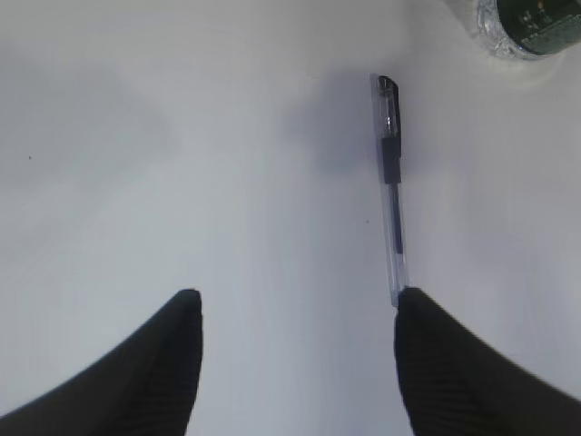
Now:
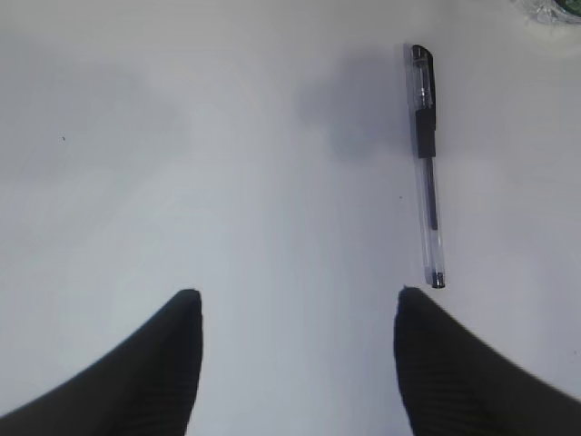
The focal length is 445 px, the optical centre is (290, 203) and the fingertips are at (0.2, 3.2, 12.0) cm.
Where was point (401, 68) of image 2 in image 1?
[369, 96]
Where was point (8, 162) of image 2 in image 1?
out of view
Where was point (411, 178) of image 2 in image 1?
[378, 200]
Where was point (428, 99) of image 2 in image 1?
[394, 128]
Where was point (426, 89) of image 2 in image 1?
[391, 118]
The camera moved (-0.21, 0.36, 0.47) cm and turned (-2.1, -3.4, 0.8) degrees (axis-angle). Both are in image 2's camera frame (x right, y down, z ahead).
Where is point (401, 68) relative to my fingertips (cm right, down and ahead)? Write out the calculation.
Same point in image 1: (369, 96)
Lens distortion: small
Without the rotation = (369, 96) rotated by (2.1, 3.4, -0.8) degrees = (396, 76)
Parallax in y = 76 - 68 = 8 px, too small to triangulate
Estimated depth ≈ 27.8 cm
Right of the camera = (x - centre x) · depth / focal length = (401 - 290) · 27.8 / 445 = 6.9 cm
Down from the camera = (y - centre y) · depth / focal length = (68 - 203) · 27.8 / 445 = -8.4 cm
From the fingertips = (right, down, depth) - fingertips = (6.9, -8.4, 27.8) - (0.2, 3.2, 12.0) = (6.7, -11.6, 15.8) cm
Between the fingers? no
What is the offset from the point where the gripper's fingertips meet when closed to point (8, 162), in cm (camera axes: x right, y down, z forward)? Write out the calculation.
Same point in image 1: out of view, so can't triangulate
Estimated depth ≈ 26.7 cm
Right of the camera ≈ -16.7 cm
Down from the camera ≈ -2.4 cm
From the fingertips = (right, down, depth) - fingertips = (-16.7, -2.4, 26.7) - (0.2, 3.2, 12.0) = (-16.9, -5.6, 14.7) cm
Between the fingers? no
